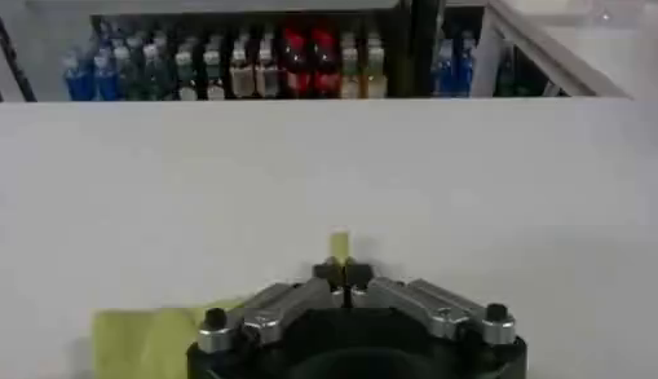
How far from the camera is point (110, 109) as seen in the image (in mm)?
387

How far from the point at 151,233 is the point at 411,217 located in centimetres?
15.7

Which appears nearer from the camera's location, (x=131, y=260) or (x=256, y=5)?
(x=131, y=260)

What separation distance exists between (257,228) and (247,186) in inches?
1.71

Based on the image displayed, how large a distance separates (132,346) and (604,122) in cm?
38.3

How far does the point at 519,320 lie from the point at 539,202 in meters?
0.100

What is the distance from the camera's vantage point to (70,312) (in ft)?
0.692

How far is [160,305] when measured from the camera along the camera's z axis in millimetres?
214

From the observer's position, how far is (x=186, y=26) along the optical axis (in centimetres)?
123.7

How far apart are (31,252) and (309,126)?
0.211m

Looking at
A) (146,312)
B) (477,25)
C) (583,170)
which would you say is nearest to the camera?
(146,312)

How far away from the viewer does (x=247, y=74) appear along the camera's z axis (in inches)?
43.48

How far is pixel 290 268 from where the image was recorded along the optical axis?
23.2cm

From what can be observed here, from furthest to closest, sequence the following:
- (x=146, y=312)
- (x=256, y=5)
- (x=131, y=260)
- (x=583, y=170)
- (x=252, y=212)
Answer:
(x=256, y=5), (x=583, y=170), (x=252, y=212), (x=131, y=260), (x=146, y=312)

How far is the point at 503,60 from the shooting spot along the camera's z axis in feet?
3.409

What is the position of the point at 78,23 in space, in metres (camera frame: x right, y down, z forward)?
(-0.717, -0.472, 1.208)

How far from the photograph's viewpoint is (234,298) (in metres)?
0.216

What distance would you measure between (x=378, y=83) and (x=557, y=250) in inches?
37.37

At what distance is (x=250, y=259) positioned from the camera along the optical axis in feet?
0.781

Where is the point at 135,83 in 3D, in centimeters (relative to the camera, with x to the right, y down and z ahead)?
(-51.3, -28.0, 112.5)

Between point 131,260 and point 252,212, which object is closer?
point 131,260

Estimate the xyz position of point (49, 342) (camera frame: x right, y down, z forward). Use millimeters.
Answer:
(-129, 70, 198)

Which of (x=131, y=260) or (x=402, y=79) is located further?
(x=402, y=79)
